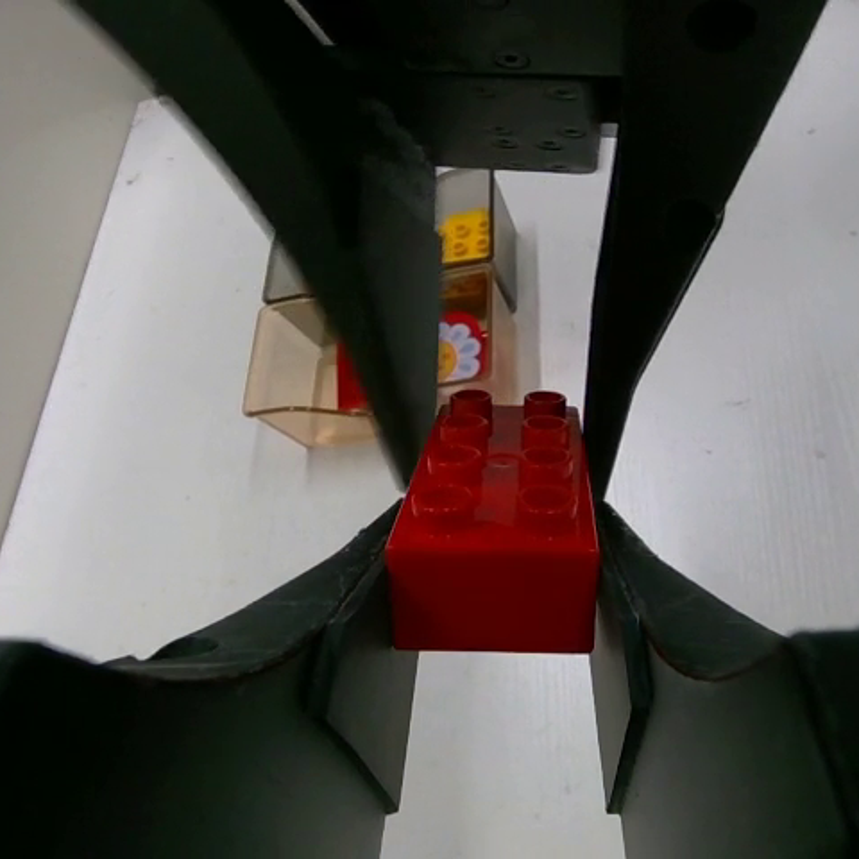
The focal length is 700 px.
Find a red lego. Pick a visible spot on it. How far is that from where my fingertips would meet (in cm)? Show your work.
Where the fingertips would meet: pixel (502, 515), depth: about 14.9 cm
Red lego: pixel (494, 550), depth: about 10.4 cm
Forward = object depth - fingertip depth = 10.4 - 14.9 = -4.5 cm
Right of the fingertips: about 0.1 cm
Down from the fingertips: about 0.0 cm
Straight-line distance = sqrt(forward^2 + right^2 + down^2) = sqrt((-4.5)^2 + 0.1^2 + 0.0^2) = 4.5 cm
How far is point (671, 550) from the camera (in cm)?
38.5
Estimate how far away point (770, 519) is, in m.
0.378
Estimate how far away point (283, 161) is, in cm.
10.5
